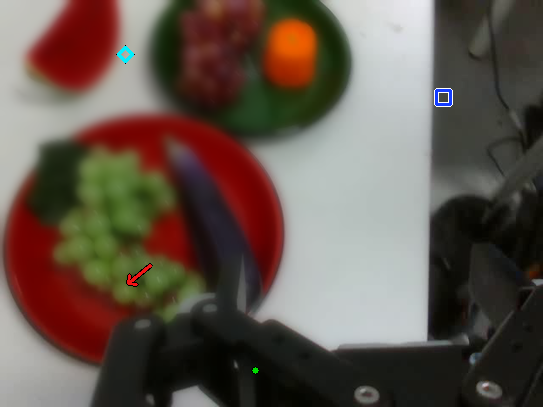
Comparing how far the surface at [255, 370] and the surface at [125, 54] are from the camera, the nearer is the surface at [255, 370].
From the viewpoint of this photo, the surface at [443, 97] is 135.2 cm away.
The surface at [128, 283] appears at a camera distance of 44.7 cm.
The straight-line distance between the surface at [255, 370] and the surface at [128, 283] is 35.5 cm.
